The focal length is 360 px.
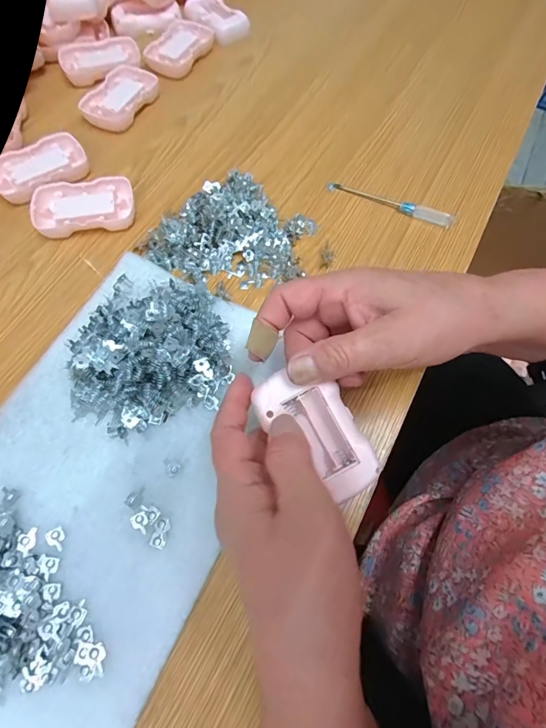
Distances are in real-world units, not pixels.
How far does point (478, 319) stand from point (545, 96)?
6.799 feet

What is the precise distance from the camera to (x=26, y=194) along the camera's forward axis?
0.342 metres

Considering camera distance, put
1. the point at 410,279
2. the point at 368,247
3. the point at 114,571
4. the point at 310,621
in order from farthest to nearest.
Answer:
the point at 368,247
the point at 114,571
the point at 410,279
the point at 310,621

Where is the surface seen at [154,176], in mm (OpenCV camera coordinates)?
(-122, -193, 372)

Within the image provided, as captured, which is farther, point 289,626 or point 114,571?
point 114,571

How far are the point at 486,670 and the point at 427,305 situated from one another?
20.4 centimetres

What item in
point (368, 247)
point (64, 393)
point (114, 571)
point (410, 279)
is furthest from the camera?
point (368, 247)

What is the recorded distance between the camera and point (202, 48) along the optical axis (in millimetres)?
441

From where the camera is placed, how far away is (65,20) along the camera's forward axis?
41.9 centimetres

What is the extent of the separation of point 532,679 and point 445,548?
88 millimetres

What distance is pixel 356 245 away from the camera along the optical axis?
34.6cm

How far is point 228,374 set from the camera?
0.885ft

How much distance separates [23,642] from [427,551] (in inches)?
10.97

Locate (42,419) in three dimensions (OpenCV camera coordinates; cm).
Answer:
(-16.6, 4.0, 26.1)

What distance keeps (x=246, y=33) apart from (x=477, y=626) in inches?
24.98

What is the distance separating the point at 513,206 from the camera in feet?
2.747

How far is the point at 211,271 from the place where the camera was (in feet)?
1.055

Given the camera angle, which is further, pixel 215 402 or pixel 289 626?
pixel 215 402

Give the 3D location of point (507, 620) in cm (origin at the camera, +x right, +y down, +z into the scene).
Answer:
(13.0, 14.2, 20.0)

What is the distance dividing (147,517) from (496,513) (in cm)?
23.2

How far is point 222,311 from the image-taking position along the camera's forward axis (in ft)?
0.979

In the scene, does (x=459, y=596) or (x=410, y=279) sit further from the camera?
(x=459, y=596)

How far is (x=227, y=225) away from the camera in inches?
12.70
